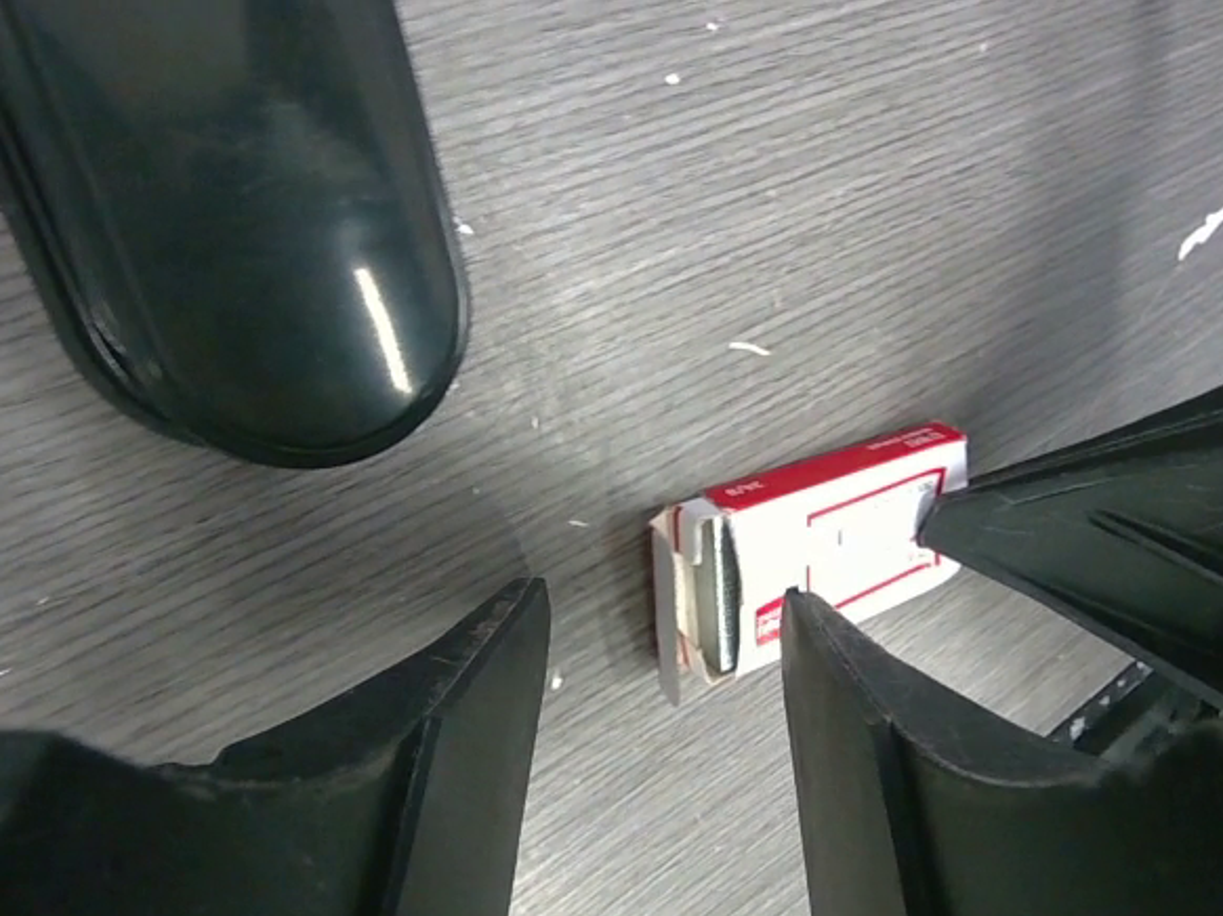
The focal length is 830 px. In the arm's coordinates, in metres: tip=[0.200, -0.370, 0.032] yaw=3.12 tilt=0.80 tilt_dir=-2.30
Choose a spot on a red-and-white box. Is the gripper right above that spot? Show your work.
Red-and-white box: pixel (824, 524)
Going straight down, the gripper lands at: (613, 569)
Offset right in the image ~ 0.045 m
Offset up in the image ~ 0.005 m
Image right, in the arm's axes = (cos(yaw), sin(yaw)) = (cos(3.12), sin(3.12)) = (-1.000, 0.022)
Image up, in the arm's axes = (-sin(yaw), cos(yaw)) = (-0.022, -1.000)
Move = offset right * image right + offset up * image up = 0.045 * (-1.000, 0.022) + 0.005 * (-0.022, -1.000) = (-0.045, -0.004) m
Target = tip + move = (0.200, -0.370) + (-0.045, -0.004) = (0.155, -0.374) m
Length of the move = sqrt((-0.045)**2 + (-0.004)**2) = 0.045 m
Lined up (within 0.02 m)? 0.045 >= 0.02, so no
